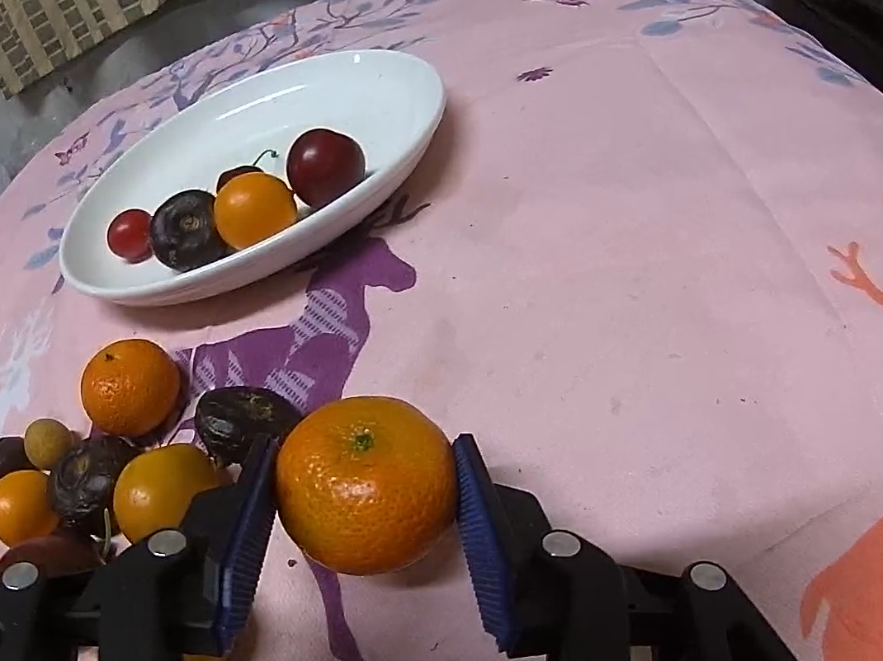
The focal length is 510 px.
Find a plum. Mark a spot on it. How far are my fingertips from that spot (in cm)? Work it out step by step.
Where the fingertips would meet: pixel (370, 460), depth ≈ 12.9 cm
Plum: pixel (324, 167), depth ≈ 23.1 cm
Forward = object depth - fingertip depth = 23.1 - 12.9 = 10.2 cm
Right of the fingertips ≈ -2.1 cm
Down from the fingertips ≈ -10.8 cm
Total distance = √(forward² + right² + down²) = √(10.2² + (-2.1)² + (-10.8)²) = 15.0 cm
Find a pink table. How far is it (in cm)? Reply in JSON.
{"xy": [653, 270], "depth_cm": 16.4}
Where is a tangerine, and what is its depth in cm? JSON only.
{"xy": [365, 485], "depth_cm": 10.0}
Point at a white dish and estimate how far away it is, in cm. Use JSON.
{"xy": [166, 287], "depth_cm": 20.4}
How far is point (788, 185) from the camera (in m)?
0.16
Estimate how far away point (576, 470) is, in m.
0.13
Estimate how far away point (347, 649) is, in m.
0.12
